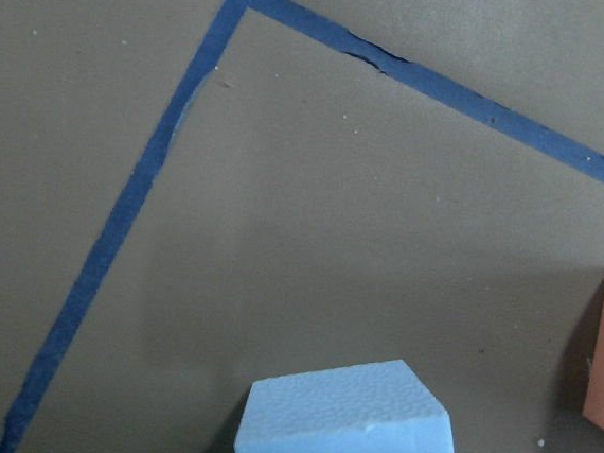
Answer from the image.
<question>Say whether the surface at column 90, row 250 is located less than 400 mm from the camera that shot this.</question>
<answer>Yes</answer>
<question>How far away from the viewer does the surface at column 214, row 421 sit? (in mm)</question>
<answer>Looks like 192 mm.</answer>
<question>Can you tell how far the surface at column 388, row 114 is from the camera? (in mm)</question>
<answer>About 193 mm from the camera.</answer>
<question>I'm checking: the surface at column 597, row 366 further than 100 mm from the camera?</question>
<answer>Yes</answer>
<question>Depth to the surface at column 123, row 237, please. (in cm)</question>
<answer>I'd estimate 19.2 cm.</answer>
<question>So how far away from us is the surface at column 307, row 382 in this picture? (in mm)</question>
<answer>Looks like 181 mm.</answer>
